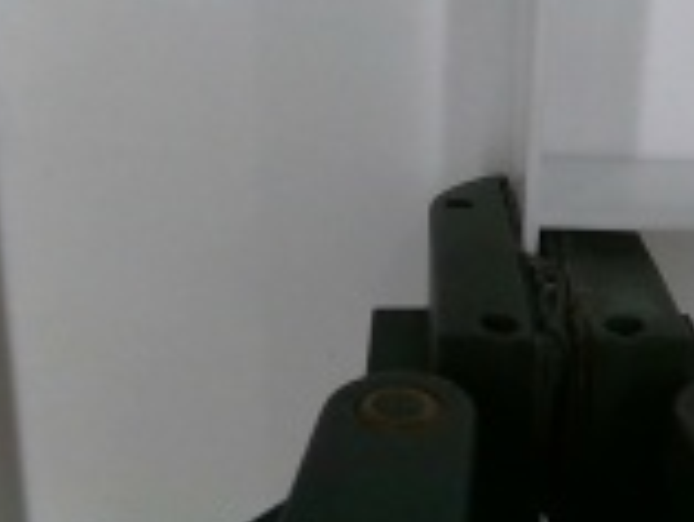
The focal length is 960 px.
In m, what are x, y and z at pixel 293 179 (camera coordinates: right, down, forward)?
(-0.009, -0.014, 0.165)

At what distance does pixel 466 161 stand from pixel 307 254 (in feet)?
0.105

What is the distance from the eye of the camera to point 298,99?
0.161 m

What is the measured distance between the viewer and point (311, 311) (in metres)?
0.171

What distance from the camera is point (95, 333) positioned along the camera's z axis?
0.587 feet

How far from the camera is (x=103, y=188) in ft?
0.558

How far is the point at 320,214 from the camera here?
0.166 metres

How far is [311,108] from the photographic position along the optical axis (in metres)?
0.161

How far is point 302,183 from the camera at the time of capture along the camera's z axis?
165mm

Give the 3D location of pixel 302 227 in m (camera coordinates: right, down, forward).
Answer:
(-0.007, -0.006, 0.167)

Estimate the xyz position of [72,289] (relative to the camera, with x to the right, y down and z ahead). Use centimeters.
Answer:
(-4.8, 0.5, 17.6)

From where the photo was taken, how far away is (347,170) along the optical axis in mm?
163

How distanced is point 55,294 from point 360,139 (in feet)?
0.203

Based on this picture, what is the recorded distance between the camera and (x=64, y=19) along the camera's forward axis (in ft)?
0.528
